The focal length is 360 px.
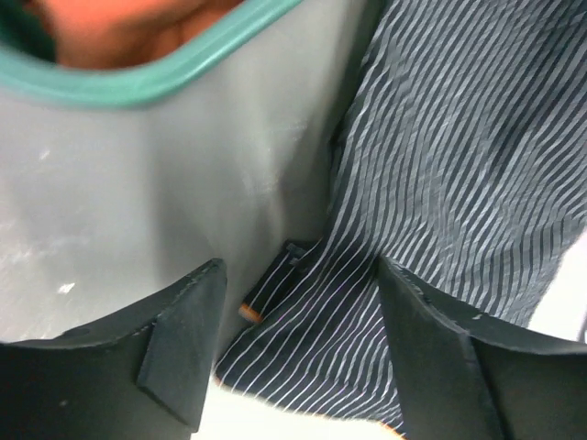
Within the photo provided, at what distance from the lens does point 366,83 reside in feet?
0.509

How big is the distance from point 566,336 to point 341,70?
0.239m

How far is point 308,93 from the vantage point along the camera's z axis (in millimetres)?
157

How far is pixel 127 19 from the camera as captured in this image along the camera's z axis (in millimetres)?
89

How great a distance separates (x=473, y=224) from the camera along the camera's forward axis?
0.597 ft

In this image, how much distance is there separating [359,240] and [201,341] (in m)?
0.079

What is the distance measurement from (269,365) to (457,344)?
10.2cm

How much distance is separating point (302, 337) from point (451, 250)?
0.087 meters

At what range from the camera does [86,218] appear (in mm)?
132

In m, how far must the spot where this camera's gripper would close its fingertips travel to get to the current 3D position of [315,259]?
0.009

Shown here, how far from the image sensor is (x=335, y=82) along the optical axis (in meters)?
0.161

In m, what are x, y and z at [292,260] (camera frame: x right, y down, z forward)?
(-0.003, 0.018, 0.159)

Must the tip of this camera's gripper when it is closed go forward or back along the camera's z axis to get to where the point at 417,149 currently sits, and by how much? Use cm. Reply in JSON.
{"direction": "forward", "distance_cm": 1.9}

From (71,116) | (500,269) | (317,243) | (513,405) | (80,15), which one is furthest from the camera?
(500,269)

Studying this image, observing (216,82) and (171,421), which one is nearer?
(171,421)

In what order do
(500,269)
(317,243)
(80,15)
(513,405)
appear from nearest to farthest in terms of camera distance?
1. (513,405)
2. (80,15)
3. (317,243)
4. (500,269)

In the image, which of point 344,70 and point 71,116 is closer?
point 71,116

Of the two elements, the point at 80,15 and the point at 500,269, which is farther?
the point at 500,269

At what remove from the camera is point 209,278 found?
123mm

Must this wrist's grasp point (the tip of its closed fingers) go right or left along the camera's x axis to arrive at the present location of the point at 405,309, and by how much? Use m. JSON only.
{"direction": "right", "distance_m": 0.031}

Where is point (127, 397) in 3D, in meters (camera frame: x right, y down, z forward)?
(-0.033, 0.034, 0.067)

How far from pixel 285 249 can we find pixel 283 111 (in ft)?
0.198

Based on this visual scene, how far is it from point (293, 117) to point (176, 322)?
10.0cm

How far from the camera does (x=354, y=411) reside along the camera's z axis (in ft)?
0.581

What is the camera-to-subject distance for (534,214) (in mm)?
190

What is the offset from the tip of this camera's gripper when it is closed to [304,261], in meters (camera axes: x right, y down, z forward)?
(0.002, -0.001, 0.007)

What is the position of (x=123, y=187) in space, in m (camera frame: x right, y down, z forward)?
(-0.066, -0.013, 0.135)
